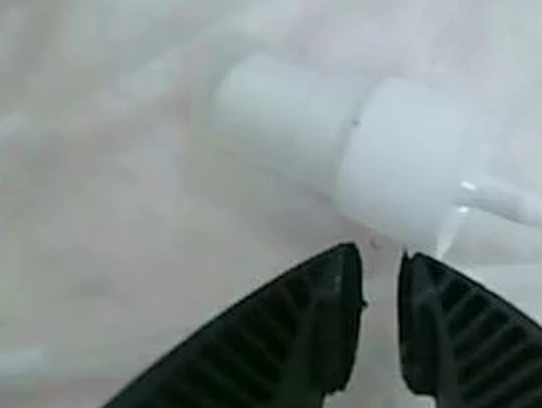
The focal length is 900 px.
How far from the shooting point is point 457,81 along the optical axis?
0.144 metres

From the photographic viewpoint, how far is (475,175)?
0.414 ft

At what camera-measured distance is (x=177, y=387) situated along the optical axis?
0.349 feet

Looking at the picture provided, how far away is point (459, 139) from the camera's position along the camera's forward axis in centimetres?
12.5

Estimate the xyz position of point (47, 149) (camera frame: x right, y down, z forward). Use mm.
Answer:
(-37, -10, 161)

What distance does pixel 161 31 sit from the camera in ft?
0.515

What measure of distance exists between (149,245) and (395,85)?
0.170 feet

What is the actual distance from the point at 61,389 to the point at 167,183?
1.48 inches

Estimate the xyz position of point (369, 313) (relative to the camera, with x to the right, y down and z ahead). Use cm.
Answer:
(1.6, 1.7, 14.4)

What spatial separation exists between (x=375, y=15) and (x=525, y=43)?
1.00 inches

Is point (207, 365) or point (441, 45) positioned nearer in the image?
point (207, 365)

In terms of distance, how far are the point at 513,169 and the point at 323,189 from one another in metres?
0.032

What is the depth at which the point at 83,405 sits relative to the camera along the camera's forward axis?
0.157 metres

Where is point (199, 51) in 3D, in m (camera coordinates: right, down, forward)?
(-0.012, -0.026, 0.155)

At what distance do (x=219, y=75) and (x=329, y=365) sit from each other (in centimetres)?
5.6

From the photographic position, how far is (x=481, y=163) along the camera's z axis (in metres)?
0.129

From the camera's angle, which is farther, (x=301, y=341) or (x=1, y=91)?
(x=1, y=91)

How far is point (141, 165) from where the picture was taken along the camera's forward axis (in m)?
0.157

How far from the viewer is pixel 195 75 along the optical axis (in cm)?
15.5

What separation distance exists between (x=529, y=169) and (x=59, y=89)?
0.081m
